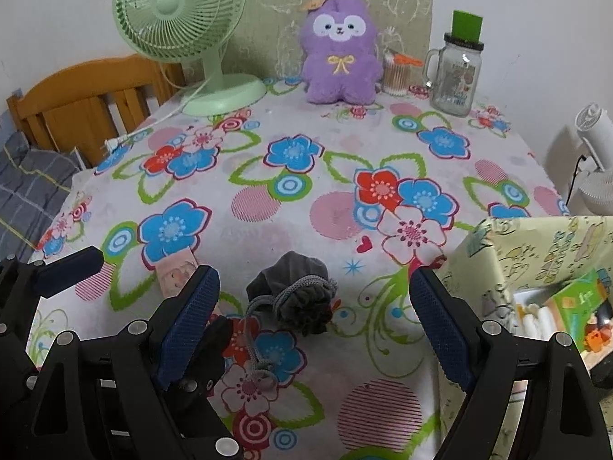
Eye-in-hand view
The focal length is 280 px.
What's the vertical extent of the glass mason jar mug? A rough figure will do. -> approx. 13 cm
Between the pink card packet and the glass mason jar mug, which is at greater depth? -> the glass mason jar mug
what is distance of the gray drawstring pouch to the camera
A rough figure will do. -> approx. 18 cm
